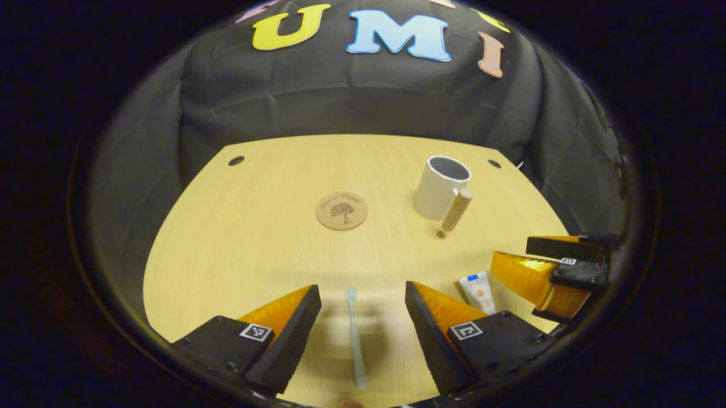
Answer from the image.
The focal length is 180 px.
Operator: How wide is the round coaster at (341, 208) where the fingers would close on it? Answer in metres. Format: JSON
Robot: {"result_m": 0.095}
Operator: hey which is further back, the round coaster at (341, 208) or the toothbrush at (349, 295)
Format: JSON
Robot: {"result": "round coaster"}
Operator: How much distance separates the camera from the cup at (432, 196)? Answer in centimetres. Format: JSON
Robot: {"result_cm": 29.9}
